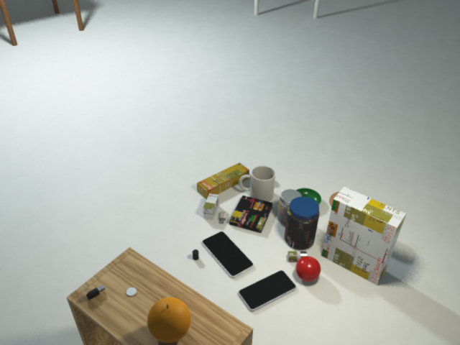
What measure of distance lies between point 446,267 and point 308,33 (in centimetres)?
175.1

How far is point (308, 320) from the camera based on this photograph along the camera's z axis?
104.3cm

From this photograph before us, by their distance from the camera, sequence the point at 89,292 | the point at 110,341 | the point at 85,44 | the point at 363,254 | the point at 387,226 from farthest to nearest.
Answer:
1. the point at 85,44
2. the point at 363,254
3. the point at 387,226
4. the point at 110,341
5. the point at 89,292

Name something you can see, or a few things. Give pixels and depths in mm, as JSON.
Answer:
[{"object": "box", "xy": [222, 180], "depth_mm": 1400}]

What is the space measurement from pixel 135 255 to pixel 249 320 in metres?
0.344

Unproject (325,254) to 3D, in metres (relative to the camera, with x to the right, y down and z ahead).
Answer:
(0.262, 0.224, 1.190)

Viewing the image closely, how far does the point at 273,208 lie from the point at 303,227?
0.205 metres

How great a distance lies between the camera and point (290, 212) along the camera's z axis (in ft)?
3.831

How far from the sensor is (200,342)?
2.393 ft

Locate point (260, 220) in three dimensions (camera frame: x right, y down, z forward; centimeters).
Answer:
(9.1, 14.2, 128.3)

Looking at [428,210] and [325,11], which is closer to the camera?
[428,210]

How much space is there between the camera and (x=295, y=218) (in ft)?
3.796

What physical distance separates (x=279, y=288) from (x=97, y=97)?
1.241 meters

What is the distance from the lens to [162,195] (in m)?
1.396

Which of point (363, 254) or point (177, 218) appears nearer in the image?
point (363, 254)

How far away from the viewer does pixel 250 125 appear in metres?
1.739

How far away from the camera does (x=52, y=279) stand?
1.129m

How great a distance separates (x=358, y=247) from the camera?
1102 millimetres
